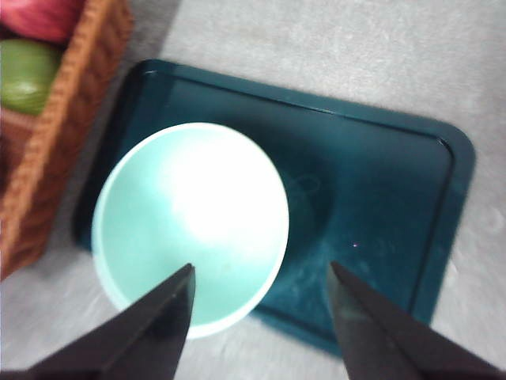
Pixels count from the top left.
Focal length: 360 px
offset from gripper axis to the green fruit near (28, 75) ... 0.167 meters left; 0.055 meters up
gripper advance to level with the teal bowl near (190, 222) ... 0.132 meters
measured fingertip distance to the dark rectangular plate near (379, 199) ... 0.139 meters
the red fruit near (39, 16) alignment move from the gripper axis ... 0.158 meters left; 0.095 meters up
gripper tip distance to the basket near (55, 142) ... 0.199 meters
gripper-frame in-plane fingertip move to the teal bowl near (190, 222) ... 0.051 meters left; 0.046 meters down
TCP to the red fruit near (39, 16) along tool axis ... 0.179 meters
